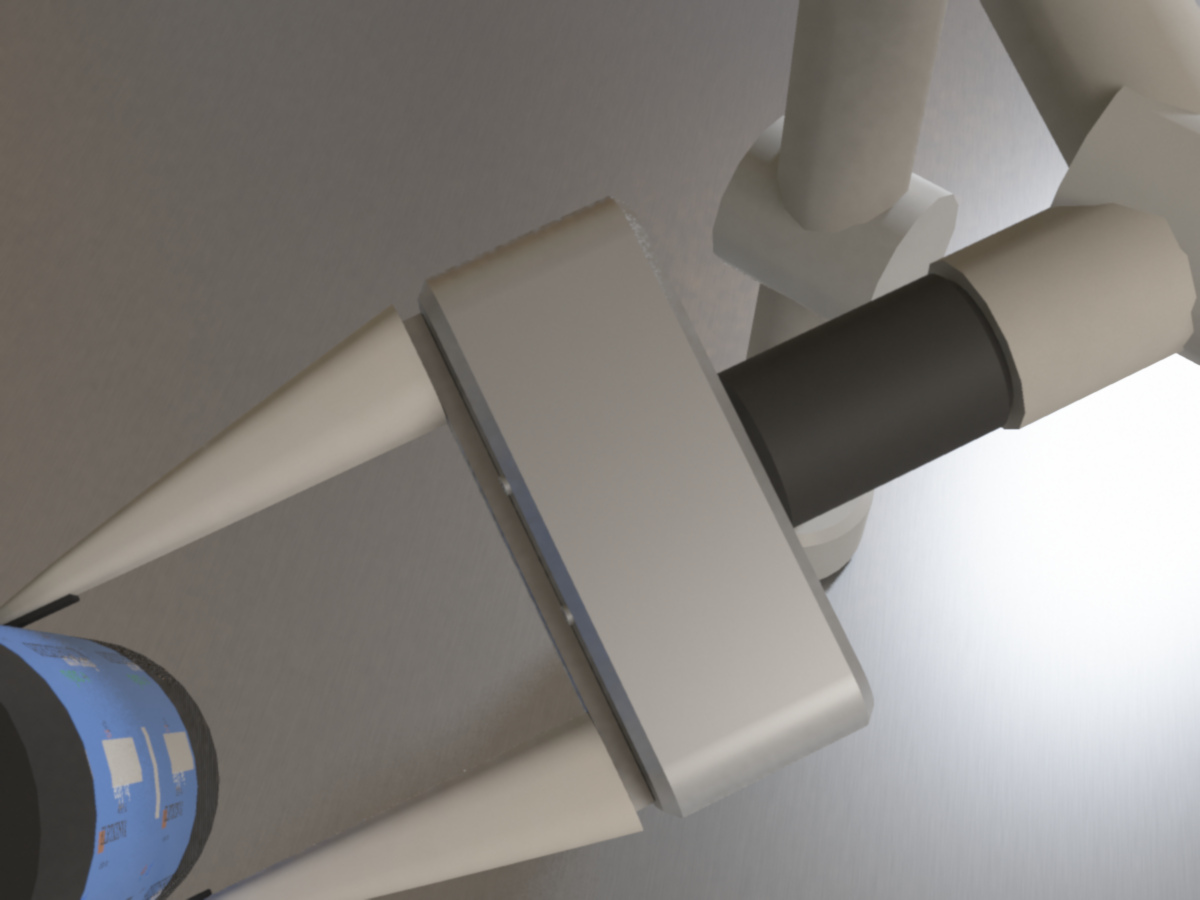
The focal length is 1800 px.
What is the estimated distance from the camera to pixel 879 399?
17.01 inches

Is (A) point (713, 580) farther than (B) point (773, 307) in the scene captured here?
No

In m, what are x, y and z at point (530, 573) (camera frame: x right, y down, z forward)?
(-0.017, 0.030, 0.438)

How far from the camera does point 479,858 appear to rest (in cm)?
42.2

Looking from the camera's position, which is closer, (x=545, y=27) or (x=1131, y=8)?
(x=1131, y=8)

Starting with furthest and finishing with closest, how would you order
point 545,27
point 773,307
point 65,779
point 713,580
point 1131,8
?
point 545,27, point 773,307, point 1131,8, point 713,580, point 65,779

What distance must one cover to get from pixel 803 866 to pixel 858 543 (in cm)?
15.5

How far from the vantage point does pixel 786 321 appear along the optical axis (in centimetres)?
68.1

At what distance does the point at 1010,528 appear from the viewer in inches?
31.72

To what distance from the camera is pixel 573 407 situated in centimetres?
42.4

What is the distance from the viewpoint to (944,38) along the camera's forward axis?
1045mm

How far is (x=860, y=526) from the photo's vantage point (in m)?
0.768

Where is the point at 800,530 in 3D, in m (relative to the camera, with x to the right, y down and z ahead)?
(0.084, 0.034, 0.752)

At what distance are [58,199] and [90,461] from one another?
0.177 metres

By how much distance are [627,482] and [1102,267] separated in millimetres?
128

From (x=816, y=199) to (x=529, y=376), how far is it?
236 mm

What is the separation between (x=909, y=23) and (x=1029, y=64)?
0.328 ft

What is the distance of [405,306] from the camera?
34.32 inches

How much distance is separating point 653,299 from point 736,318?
1.498 feet

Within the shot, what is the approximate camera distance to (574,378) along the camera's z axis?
1.396 feet

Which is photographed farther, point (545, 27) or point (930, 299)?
point (545, 27)

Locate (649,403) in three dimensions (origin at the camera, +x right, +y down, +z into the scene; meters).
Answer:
(0.012, -0.011, 0.426)

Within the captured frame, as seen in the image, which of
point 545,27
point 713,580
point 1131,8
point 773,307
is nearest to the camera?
point 713,580
